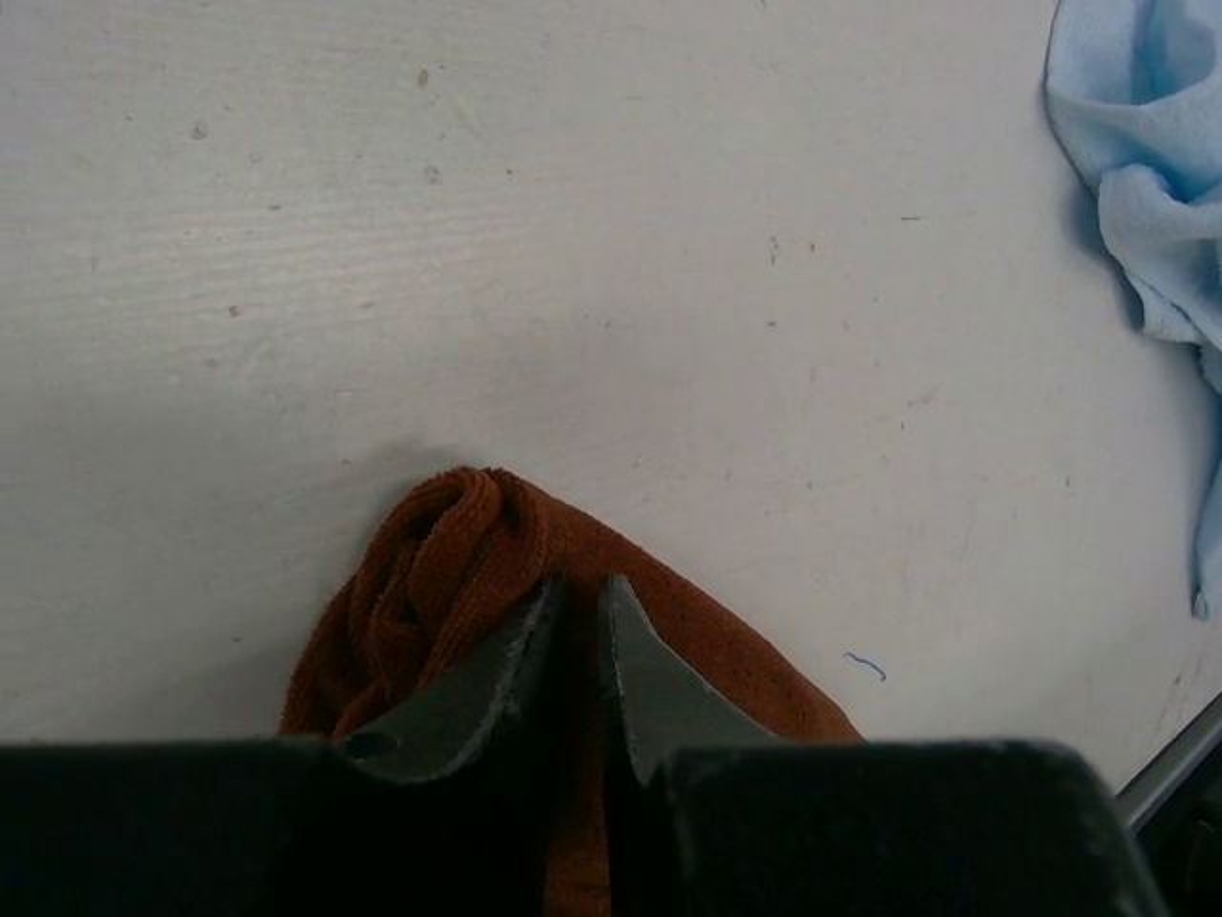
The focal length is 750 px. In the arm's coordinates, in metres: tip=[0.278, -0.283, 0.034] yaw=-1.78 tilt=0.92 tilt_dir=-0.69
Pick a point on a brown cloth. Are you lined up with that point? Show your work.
Brown cloth: pixel (472, 539)
Where the gripper would land, going straight down: (582, 587)
Offset right in the image ≈ -0.023 m
Offset up in the image ≈ 0.011 m
Image right, in the arm's axes = (cos(yaw), sin(yaw)) = (cos(-1.78), sin(-1.78)) = (-0.208, -0.978)
Image up, in the arm's axes = (-sin(yaw), cos(yaw)) = (0.978, -0.208)
Move = offset right × image right + offset up × image up = -0.023 × (-0.208, -0.978) + 0.011 × (0.978, -0.208) = (0.016, 0.020) m
Target = tip + move = (0.278, -0.283) + (0.016, 0.020) = (0.294, -0.263) m
Length of the move = √(0.016² + 0.020²) = 0.026 m
Lined up (within 0.02 m)? 0.026 ≥ 0.02, so no
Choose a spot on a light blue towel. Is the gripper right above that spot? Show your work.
Light blue towel: pixel (1135, 67)
Where the gripper would land, going straight down: (582, 587)
Offset right in the image ≈ 0.255 m
Offset up in the image ≈ 0.173 m
Image right, in the arm's axes = (cos(yaw), sin(yaw)) = (cos(-1.78), sin(-1.78)) = (-0.208, -0.978)
Image up, in the arm's axes = (-sin(yaw), cos(yaw)) = (0.978, -0.208)
Move = offset right × image right + offset up × image up = 0.255 × (-0.208, -0.978) + 0.173 × (0.978, -0.208) = (0.116, -0.285) m
Target = tip + move = (0.278, -0.283) + (0.116, -0.285) = (0.394, -0.568) m
Length of the move = √(0.116² + (-0.285)²) = 0.308 m
Lined up (within 0.02 m)? 0.308 ≥ 0.02, so no
